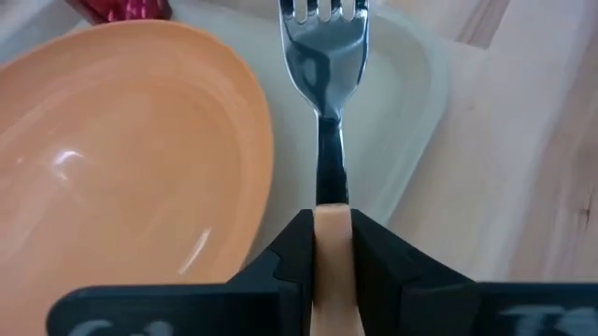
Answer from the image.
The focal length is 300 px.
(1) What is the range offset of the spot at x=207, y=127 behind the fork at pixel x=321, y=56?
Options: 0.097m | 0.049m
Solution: 0.097m
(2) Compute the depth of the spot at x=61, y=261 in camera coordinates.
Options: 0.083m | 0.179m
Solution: 0.179m
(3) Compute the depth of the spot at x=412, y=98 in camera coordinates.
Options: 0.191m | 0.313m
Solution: 0.191m
